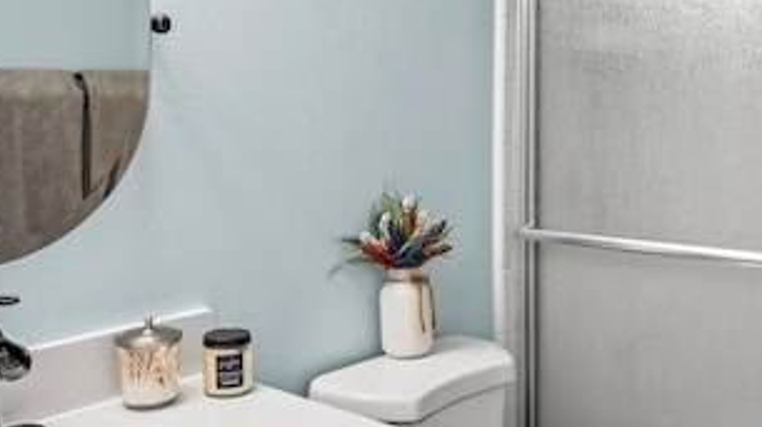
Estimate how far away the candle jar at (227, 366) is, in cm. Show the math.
Endpoints: (227, 327), (227, 397)
Physical size: about 11.0 cm
Size in the image = 397 - 327 = 70 px
Focal length: about 890 px
Depth = focal length * physical size / size in the image = 890 * 11.0 / 70 = 139.9 cm
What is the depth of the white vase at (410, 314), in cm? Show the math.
Endpoints: (404, 270), (407, 358)
Physical size: about 17.6 cm
Size in the image = sqrt((407 - 404)^2 + (358 - 270)^2) = 88 px
Depth = focal length * physical size / size in the image = 890 * 17.6 / 88 = 178.0 cm
